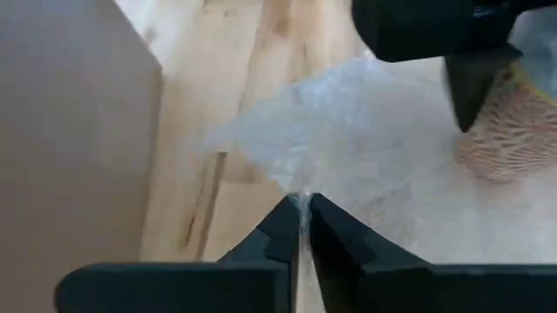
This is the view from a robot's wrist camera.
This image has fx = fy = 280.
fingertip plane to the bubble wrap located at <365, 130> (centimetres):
16.9
